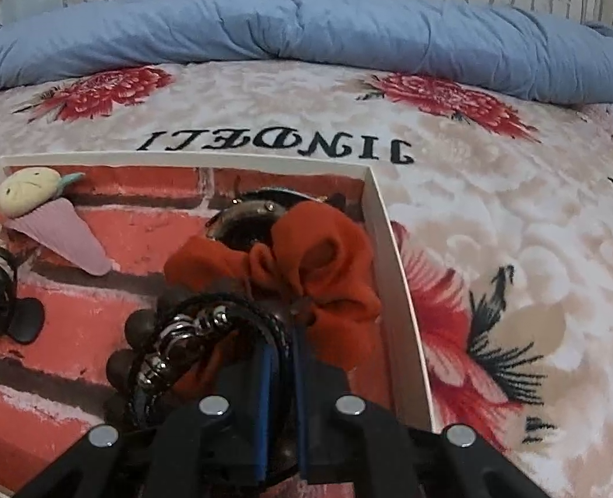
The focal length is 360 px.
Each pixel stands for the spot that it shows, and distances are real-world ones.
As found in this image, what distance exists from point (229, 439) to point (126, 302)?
5.27 inches

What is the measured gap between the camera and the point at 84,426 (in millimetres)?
122

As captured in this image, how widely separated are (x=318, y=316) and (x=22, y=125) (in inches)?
21.19

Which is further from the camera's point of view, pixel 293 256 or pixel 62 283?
pixel 62 283

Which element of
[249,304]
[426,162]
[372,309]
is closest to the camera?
[249,304]

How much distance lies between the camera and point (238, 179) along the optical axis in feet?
0.832

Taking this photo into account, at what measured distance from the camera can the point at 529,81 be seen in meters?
0.559

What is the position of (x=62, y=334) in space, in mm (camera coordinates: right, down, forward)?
(-127, 46, 154)

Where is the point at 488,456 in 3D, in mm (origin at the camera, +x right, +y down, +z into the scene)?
(39, 43, 59)

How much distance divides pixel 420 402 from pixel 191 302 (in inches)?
3.71

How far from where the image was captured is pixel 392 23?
1.828 feet

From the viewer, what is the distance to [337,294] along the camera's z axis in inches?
5.47

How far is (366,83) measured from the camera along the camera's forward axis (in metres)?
0.521

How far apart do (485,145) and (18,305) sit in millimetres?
440

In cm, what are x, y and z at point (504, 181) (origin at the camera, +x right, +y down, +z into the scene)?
(19.3, -6.4, 30.7)

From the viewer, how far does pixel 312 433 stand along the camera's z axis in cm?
7.4

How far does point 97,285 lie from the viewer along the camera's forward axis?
182 mm

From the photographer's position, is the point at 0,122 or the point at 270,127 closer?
the point at 270,127

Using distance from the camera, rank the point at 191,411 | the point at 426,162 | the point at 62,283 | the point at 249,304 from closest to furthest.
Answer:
the point at 191,411
the point at 249,304
the point at 62,283
the point at 426,162

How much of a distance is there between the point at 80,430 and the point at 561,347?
0.856 ft

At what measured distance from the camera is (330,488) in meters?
0.120

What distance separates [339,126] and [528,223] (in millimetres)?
215
